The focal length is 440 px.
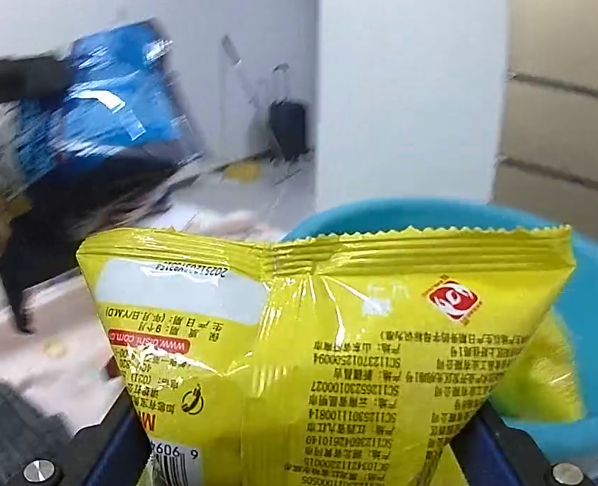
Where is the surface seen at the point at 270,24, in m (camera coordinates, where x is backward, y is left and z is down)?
(-3.271, 0.233, -1.808)

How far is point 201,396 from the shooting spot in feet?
0.280

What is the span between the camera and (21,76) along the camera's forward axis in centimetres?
13.5

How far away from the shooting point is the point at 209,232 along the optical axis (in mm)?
537

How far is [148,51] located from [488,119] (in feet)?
5.604

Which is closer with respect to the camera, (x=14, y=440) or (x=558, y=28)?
(x=14, y=440)

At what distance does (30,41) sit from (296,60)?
234.5 centimetres

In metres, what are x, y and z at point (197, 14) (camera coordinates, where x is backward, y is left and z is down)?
(-2.721, 0.711, -1.624)

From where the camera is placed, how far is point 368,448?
0.271ft

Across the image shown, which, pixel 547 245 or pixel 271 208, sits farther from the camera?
pixel 271 208

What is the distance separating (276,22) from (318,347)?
12.270 ft

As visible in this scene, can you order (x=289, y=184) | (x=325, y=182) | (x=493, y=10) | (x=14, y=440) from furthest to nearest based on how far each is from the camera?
1. (x=289, y=184)
2. (x=325, y=182)
3. (x=493, y=10)
4. (x=14, y=440)

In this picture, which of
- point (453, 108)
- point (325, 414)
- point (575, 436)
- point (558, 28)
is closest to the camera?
point (325, 414)

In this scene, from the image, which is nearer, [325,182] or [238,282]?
[238,282]

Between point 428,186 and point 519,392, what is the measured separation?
1.680 metres

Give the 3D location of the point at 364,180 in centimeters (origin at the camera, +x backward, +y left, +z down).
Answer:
(-204.3, -31.2, -29.7)

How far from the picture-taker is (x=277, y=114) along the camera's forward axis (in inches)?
134.00

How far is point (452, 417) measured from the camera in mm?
82

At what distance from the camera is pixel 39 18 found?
1.856 m

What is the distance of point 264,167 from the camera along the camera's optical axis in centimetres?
347.6

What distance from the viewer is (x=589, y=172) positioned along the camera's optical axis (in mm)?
986

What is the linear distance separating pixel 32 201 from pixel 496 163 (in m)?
1.233
